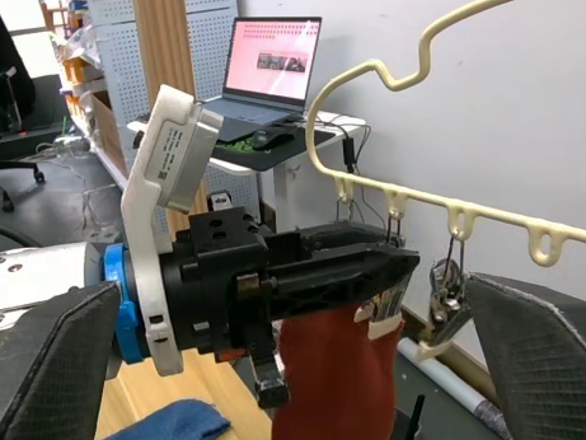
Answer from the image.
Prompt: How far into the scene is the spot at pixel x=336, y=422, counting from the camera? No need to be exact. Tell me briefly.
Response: The depth of the spot at pixel x=336, y=422 is 12 inches.

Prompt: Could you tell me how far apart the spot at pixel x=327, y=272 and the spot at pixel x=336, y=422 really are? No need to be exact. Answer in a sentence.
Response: The estimated distance from the spot at pixel x=336, y=422 to the spot at pixel x=327, y=272 is 6 inches.

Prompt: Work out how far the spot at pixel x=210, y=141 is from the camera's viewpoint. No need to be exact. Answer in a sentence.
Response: The distance between the lens and the spot at pixel x=210, y=141 is 8 inches.

